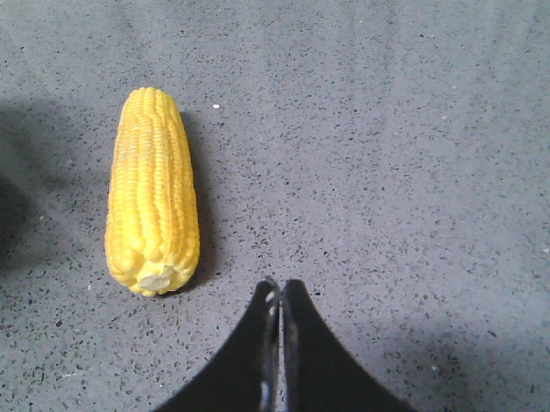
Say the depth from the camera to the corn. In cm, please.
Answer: 21.8 cm.
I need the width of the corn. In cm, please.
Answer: 4.8 cm.
